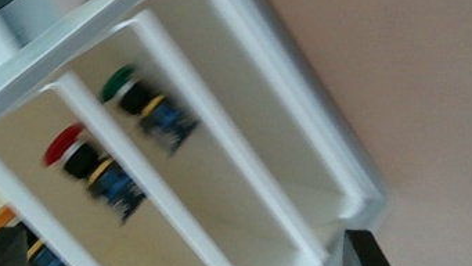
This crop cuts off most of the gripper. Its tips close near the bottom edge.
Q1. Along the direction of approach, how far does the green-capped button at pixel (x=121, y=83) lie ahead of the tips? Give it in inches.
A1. The green-capped button at pixel (x=121, y=83) is 10.8 inches ahead.

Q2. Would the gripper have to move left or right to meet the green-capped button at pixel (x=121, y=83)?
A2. Left, judging by the image.

